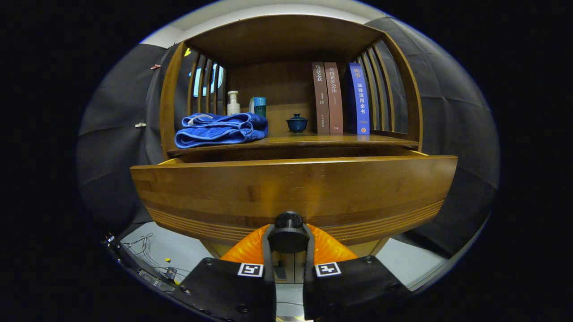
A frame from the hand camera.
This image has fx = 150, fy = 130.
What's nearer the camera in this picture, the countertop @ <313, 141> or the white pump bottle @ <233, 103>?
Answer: the countertop
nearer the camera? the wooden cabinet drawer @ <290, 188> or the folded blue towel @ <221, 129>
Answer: the wooden cabinet drawer
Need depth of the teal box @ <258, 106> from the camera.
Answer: about 40.9 centimetres
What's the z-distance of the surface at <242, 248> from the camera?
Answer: about 9.4 centimetres
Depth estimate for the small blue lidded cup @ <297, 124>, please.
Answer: about 43.6 centimetres
